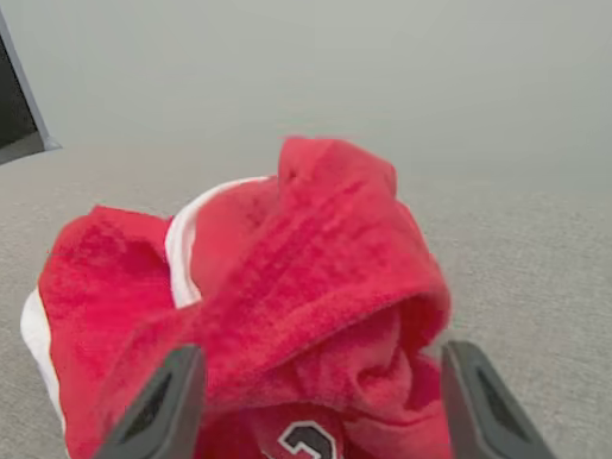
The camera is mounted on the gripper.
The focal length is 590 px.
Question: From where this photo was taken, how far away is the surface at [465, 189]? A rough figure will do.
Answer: approximately 39 centimetres

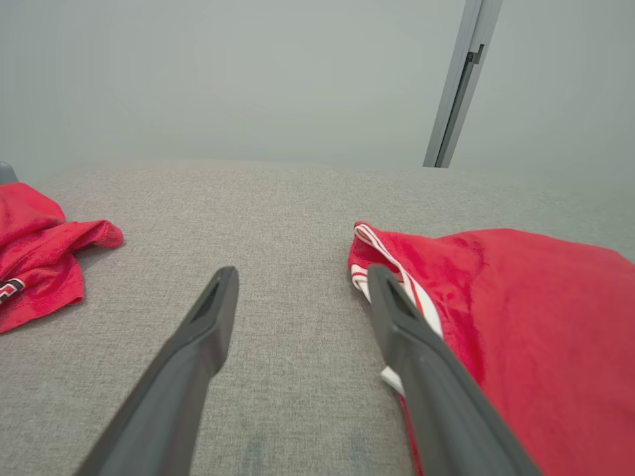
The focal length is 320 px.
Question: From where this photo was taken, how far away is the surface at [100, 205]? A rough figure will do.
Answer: approximately 31 centimetres

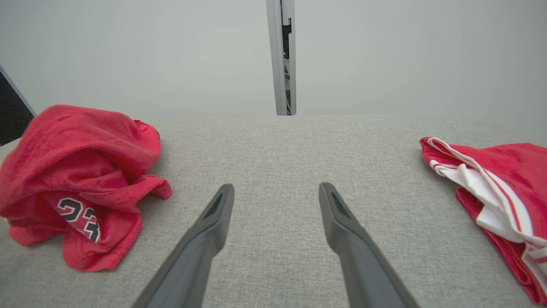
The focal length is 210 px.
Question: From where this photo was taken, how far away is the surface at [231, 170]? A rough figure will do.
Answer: approximately 25 centimetres

